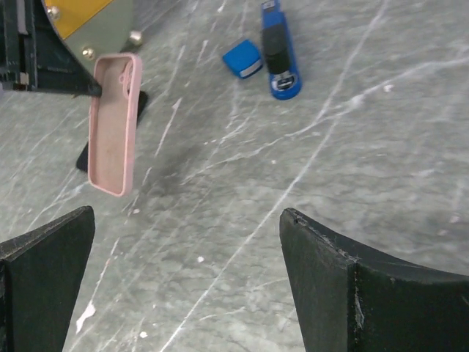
What lateral offset separates the pink phone case near (119, 66) from the gripper's fingertips in m? Format: JSON Positive means right. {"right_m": -0.083}
Compute the distance along the gripper's forward axis from the finger tips to the pink phone case near (119, 66). Use m. Format: JSON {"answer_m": 0.232}
